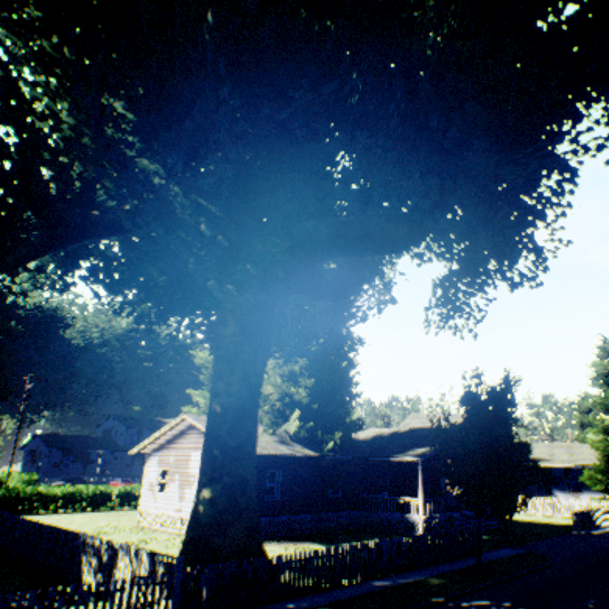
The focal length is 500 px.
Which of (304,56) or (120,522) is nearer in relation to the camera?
(304,56)

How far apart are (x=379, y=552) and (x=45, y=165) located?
1692 cm

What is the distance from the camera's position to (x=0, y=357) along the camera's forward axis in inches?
3308

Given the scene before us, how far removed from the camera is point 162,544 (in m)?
25.7

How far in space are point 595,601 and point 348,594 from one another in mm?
7789

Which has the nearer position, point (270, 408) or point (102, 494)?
point (270, 408)

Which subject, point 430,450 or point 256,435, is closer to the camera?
point 256,435

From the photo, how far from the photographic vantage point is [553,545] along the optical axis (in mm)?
24690

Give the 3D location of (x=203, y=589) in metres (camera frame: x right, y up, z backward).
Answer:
(-2.61, -7.58, -13.65)

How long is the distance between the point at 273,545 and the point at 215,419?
1220 cm

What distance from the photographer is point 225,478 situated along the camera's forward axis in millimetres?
15671

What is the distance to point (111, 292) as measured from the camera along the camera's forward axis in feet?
67.5

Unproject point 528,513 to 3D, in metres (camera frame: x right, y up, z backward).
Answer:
(19.78, -18.35, -41.45)

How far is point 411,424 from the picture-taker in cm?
5558

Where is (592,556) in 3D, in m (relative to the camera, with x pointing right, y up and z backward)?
(13.65, -11.95, -21.89)

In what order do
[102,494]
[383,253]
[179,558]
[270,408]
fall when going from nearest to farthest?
[179,558] < [383,253] < [270,408] < [102,494]

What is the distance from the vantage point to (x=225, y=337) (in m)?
17.3

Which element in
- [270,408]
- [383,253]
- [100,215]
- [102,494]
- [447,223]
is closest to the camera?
[100,215]

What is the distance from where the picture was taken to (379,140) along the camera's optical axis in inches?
707

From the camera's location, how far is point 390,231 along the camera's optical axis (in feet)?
60.5

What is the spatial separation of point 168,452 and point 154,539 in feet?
21.2

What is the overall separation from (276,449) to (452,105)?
806 inches

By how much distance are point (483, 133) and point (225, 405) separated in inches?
562
